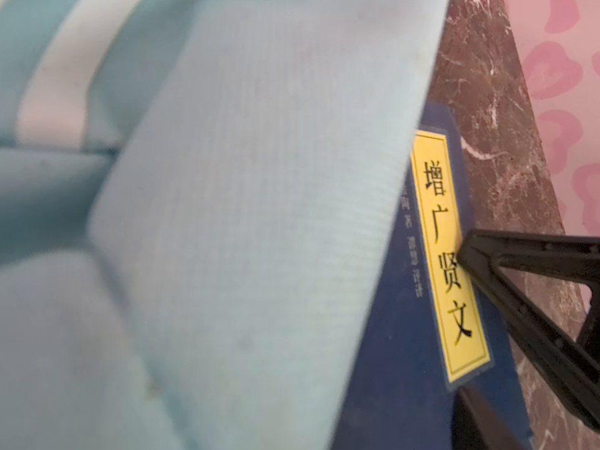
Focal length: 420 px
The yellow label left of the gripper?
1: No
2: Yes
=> 1: No
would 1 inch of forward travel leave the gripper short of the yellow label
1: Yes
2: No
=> 1: Yes
